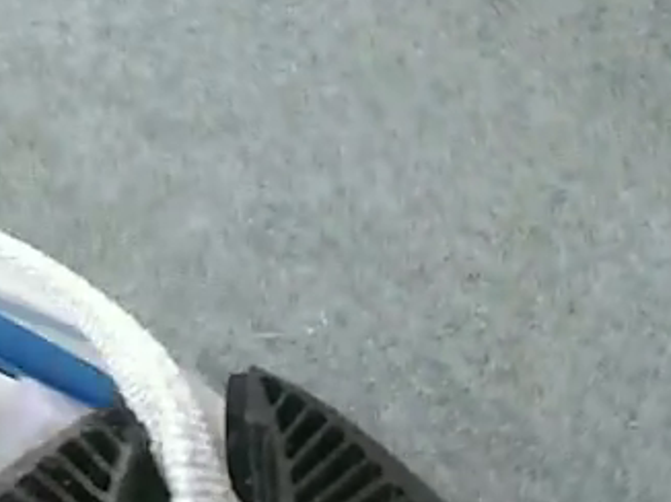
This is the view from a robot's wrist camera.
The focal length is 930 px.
Tell me the distance from the viewpoint to the spot at (435, 15).
A. 0.431m B. 0.738m
A
distance the spot at (630, 221) and the spot at (274, 177)
A. 0.553m B. 1.046m C. 0.155m D. 0.293m
C
Is the spot at (5, 192) located more distant from the camera compared to the spot at (630, 221)?
A. Yes B. No
B
Checking: how far is the spot at (213, 167) from my camera right now?
A. 0.651m B. 1.117m C. 0.379m
C
